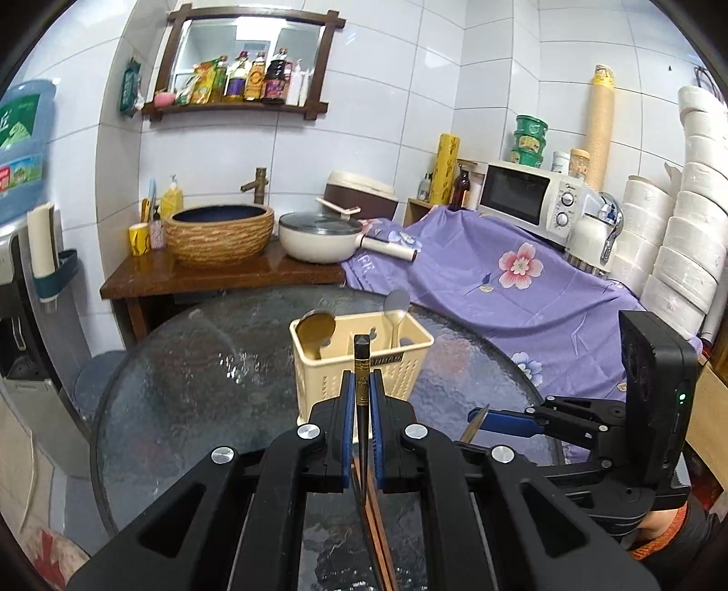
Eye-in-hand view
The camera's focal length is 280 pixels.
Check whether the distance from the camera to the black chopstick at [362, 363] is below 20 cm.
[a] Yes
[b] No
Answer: a
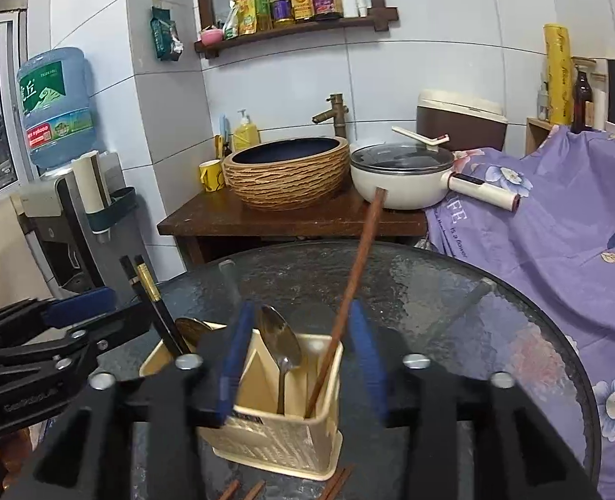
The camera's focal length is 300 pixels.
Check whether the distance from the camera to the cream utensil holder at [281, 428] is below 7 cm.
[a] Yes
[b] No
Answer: b
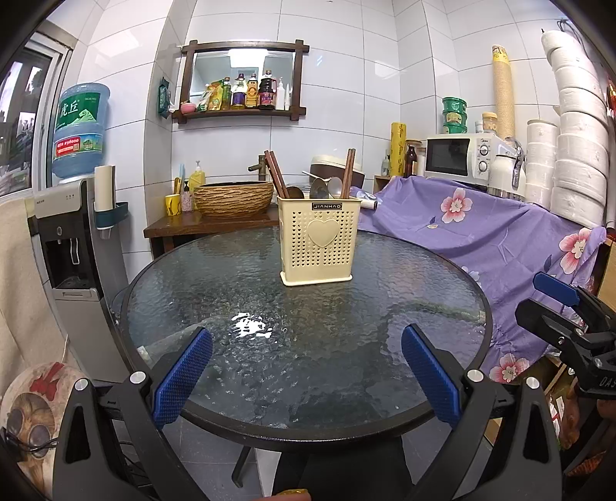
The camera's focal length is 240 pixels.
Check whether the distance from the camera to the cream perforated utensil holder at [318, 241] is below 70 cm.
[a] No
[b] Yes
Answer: b
